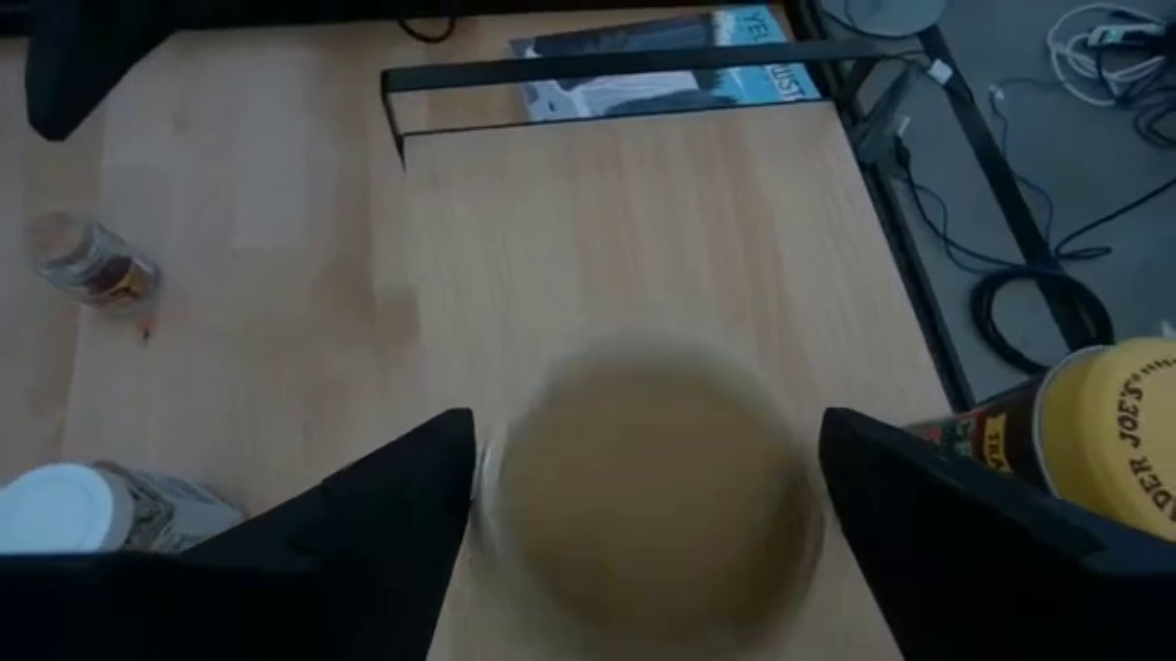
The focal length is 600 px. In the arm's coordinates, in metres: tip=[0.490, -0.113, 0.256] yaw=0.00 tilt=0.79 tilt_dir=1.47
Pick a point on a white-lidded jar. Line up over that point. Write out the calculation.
White-lidded jar: pixel (79, 507)
Where the gripper would land: (651, 432)
Gap right in the picture ≈ -0.191 m
Gap up in the picture ≈ 0.003 m
Picture right, in the arm's axes = (cos(yaw), sin(yaw)) = (cos(0.00), sin(0.00)) = (1.000, 0.000)
Picture up, in the arm's axes = (-sin(yaw), cos(yaw)) = (0.000, 1.000)
Move = gap right × picture right + gap up × picture up = -0.191 × (1.000, 0.000) + 0.003 × (0.000, 1.000) = (-0.191, 0.003) m
New position = tip + move = (0.490, -0.113) + (-0.191, 0.003) = (0.299, -0.110) m
Distance to move = √((-0.191)² + 0.003²) = 0.191 m
Lined up to begin with (within 0.02 m)? 0.191 ≥ 0.02, so no
